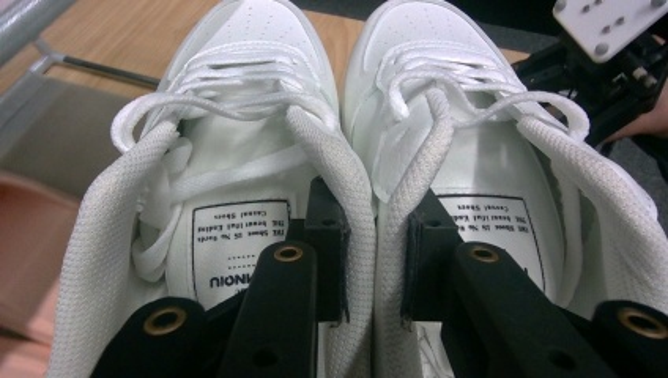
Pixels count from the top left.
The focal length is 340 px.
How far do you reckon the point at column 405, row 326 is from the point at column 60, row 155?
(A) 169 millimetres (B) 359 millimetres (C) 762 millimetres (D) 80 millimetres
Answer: (B) 359 millimetres
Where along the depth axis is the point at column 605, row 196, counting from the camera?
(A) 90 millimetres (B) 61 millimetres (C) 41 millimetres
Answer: (A) 90 millimetres
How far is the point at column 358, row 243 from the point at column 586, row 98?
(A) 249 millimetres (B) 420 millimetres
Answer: (A) 249 millimetres
